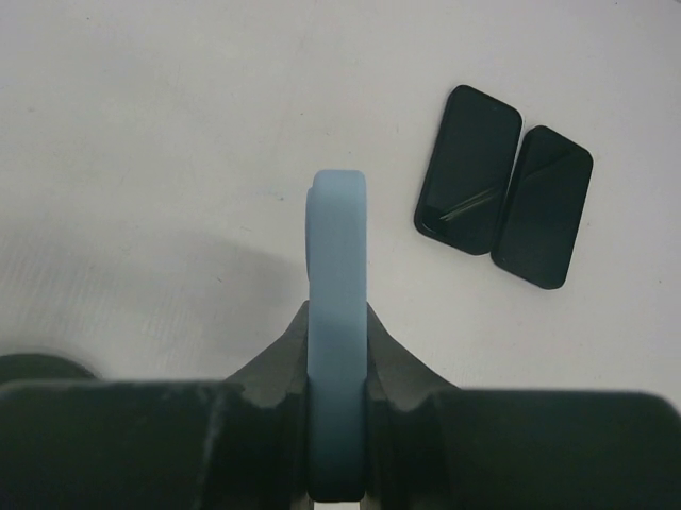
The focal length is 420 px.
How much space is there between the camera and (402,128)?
370mm

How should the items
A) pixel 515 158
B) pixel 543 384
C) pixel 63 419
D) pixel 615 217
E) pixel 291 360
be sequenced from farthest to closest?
1. pixel 615 217
2. pixel 515 158
3. pixel 543 384
4. pixel 291 360
5. pixel 63 419

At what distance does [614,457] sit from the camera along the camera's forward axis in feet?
0.101

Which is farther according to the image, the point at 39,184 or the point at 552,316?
the point at 552,316

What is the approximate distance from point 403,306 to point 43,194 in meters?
0.278

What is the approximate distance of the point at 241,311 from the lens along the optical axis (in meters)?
0.308

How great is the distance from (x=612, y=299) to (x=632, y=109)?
0.707ft

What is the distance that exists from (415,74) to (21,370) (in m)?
0.384

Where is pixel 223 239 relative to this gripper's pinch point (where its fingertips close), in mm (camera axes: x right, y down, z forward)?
(-87, -33, 164)

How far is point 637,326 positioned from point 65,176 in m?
0.518

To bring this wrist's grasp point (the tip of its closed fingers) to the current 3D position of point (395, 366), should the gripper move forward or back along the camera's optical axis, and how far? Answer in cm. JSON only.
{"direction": "back", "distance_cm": 6.2}

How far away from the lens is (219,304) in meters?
0.305

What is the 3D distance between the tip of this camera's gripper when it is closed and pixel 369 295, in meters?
0.190

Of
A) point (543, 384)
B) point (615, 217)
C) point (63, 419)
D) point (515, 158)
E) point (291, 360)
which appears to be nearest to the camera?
point (63, 419)

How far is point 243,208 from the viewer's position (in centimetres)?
32.1

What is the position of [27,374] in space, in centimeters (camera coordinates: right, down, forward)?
(-20.0, 7.3, 26.2)

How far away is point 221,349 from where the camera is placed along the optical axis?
0.986ft

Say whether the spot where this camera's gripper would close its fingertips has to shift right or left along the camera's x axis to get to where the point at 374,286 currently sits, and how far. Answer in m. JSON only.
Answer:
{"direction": "right", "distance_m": 0.028}

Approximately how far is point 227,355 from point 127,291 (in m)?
0.083

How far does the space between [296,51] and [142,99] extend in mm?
133

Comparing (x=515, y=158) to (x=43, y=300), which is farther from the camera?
(x=515, y=158)

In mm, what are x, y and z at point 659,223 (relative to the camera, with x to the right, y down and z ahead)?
(337, -39, 436)

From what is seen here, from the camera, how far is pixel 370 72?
0.370 m

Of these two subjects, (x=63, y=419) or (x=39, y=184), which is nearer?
(x=63, y=419)

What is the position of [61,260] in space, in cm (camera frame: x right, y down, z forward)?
(-19.2, 0.0, 28.2)

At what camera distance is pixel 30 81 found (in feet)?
0.965

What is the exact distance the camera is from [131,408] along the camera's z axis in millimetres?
33
